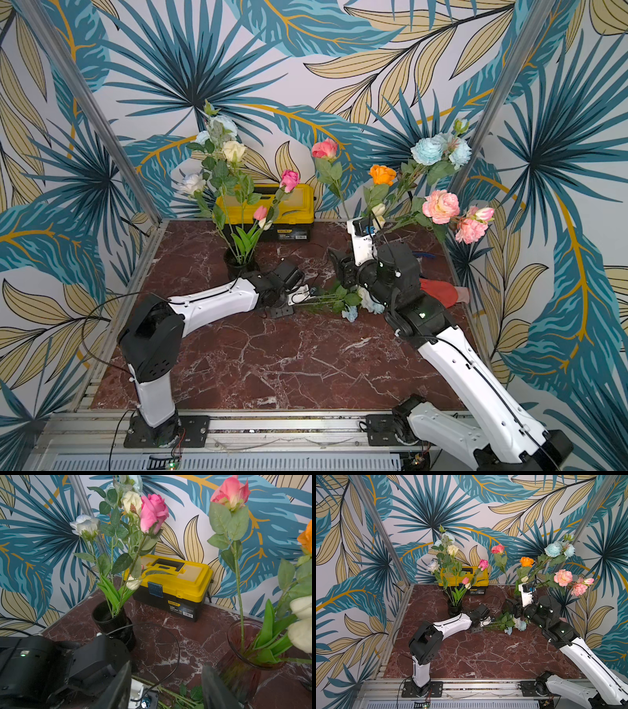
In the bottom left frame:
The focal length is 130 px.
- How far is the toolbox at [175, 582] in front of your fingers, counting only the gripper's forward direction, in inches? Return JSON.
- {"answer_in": 15}
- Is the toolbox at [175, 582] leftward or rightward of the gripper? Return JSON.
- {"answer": "right"}
